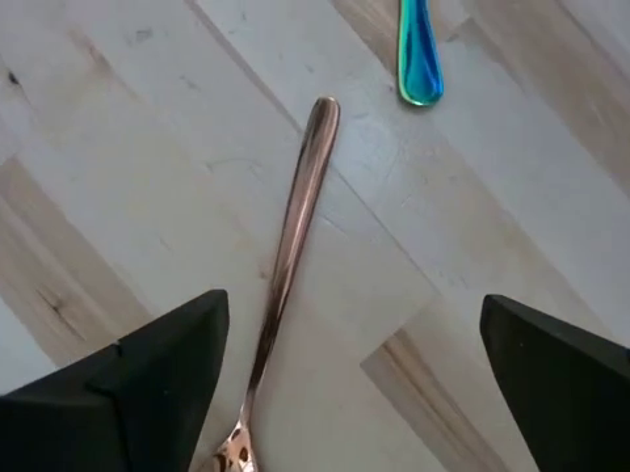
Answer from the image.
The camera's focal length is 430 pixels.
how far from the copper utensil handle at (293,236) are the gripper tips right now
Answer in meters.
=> 0.067
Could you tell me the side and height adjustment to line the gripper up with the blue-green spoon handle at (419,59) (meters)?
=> 0.030 to the right and 0.063 up
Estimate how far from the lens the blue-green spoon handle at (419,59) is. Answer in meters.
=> 0.173
